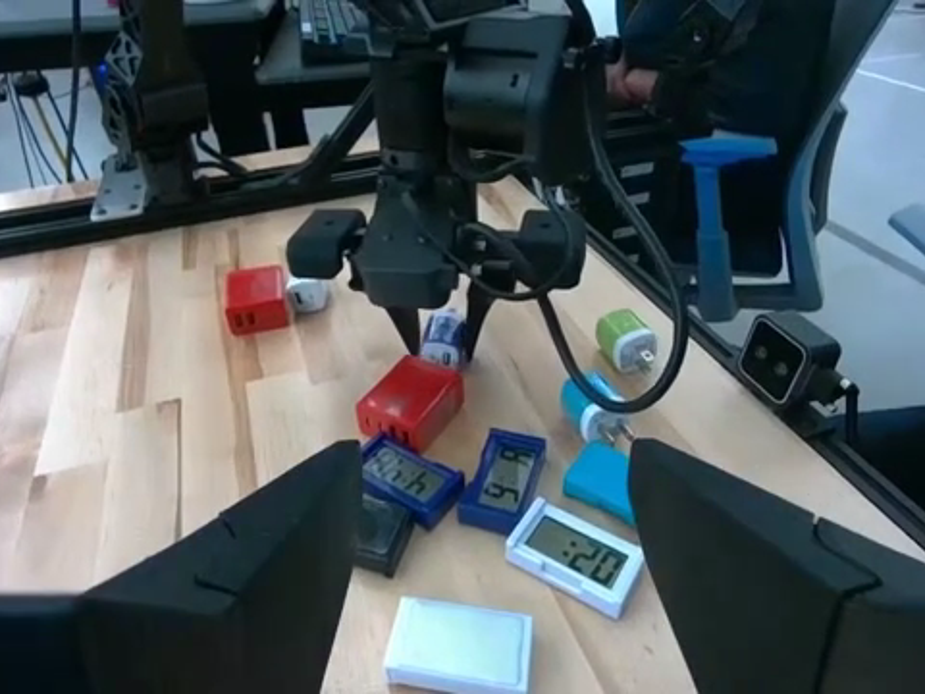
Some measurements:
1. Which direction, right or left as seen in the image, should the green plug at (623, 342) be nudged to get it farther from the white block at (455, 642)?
Right
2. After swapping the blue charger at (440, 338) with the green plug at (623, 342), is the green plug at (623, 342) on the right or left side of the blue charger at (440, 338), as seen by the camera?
Left
